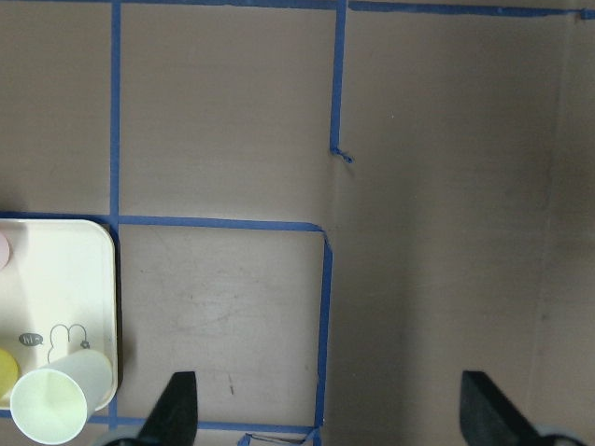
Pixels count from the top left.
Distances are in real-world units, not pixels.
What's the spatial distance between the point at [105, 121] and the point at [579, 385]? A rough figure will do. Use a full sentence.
Between the point at [105, 121] and the point at [579, 385], the distance is 61 centimetres.
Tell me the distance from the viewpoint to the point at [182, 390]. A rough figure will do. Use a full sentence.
The camera sees the point at [182, 390] at a depth of 13 centimetres.
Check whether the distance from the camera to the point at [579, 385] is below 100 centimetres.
yes
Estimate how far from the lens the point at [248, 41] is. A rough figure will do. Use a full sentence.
Relative to the camera, the point at [248, 41] sits at a depth of 46 centimetres.
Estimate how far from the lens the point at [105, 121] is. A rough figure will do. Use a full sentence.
The z-distance from the camera to the point at [105, 121] is 48 centimetres.
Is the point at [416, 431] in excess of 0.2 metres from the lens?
yes
